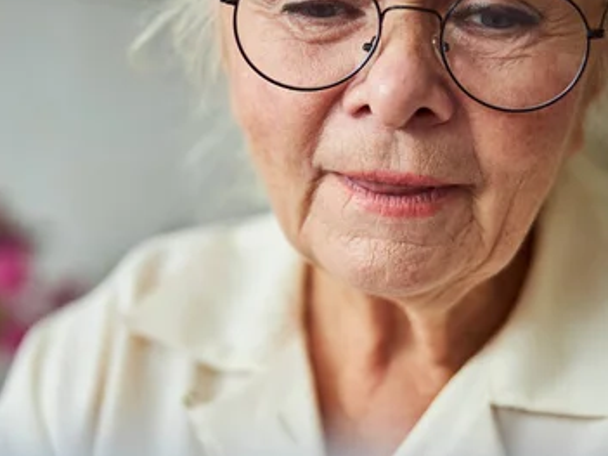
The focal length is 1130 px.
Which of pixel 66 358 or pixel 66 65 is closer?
pixel 66 358

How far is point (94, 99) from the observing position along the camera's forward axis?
1.19 metres

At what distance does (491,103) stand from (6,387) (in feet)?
1.34

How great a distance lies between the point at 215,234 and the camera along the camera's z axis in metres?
0.80

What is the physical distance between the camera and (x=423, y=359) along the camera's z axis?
26.4 inches

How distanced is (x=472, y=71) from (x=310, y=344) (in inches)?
8.9

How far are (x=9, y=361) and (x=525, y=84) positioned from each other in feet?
2.00

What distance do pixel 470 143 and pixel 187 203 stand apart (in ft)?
1.86

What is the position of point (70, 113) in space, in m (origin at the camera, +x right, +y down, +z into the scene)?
(-0.25, -0.12, 1.21)

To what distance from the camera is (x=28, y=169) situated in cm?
124

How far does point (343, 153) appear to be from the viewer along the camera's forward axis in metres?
0.58

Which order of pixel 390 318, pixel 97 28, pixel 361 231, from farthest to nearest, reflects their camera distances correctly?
pixel 97 28 > pixel 390 318 > pixel 361 231

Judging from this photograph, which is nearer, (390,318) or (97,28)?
(390,318)

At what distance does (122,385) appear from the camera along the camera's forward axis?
2.39ft

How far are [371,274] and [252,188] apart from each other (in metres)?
0.28

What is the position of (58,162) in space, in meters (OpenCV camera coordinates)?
(-0.27, -0.07, 1.24)

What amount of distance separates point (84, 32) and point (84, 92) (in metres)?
0.07

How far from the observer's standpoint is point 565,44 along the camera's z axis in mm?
586

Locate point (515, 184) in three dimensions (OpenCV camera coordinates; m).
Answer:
(0.11, -0.02, 0.59)

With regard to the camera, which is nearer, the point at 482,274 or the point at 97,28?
the point at 482,274

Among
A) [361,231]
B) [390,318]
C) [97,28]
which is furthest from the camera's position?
[97,28]

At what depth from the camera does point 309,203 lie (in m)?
0.61

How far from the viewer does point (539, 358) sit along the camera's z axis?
654 millimetres
